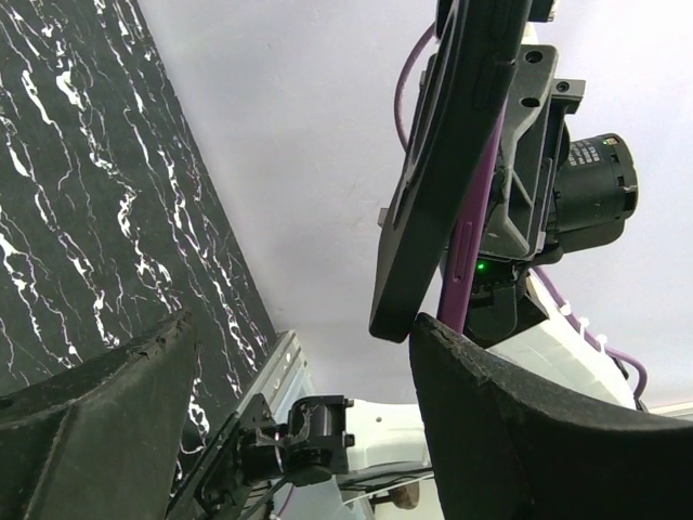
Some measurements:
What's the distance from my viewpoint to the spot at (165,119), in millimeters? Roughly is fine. about 641 millimeters
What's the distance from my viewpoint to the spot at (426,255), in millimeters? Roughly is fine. about 128 millimeters
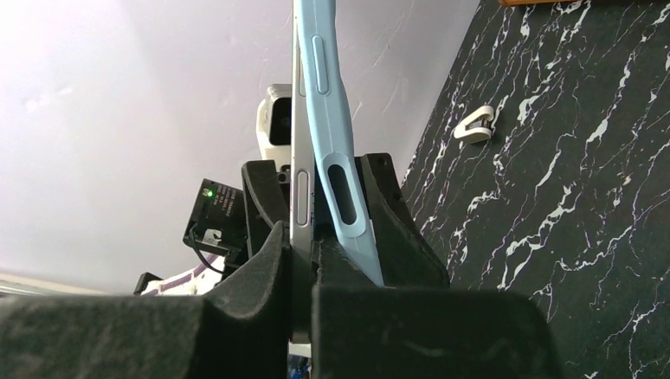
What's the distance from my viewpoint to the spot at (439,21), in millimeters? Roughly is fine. about 740 millimeters
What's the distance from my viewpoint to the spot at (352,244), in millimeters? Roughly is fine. about 112 millimeters
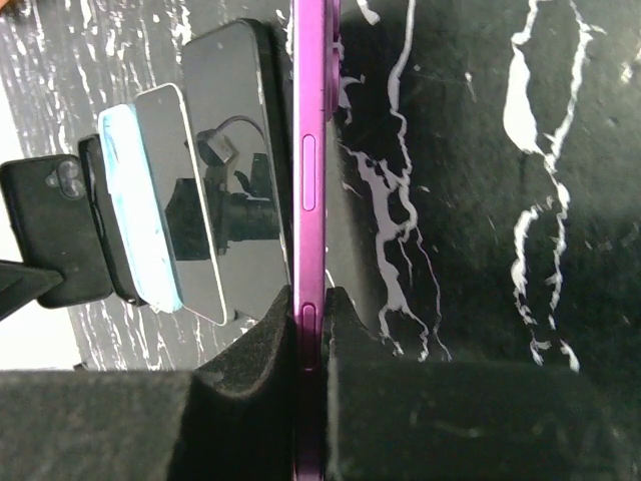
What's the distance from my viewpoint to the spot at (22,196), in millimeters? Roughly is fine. about 417 millimeters
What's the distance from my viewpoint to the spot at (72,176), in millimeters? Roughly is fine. about 423 millimeters
